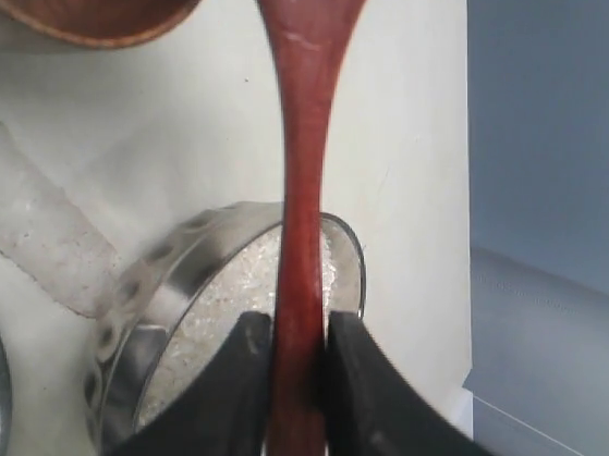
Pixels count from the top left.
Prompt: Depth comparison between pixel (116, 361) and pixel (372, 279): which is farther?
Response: The more distant is pixel (372, 279).

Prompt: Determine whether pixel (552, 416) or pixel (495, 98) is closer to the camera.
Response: Pixel (495, 98), it seems.

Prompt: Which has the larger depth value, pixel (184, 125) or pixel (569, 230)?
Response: That would be pixel (569, 230).

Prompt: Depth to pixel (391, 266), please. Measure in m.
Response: 0.451 m.

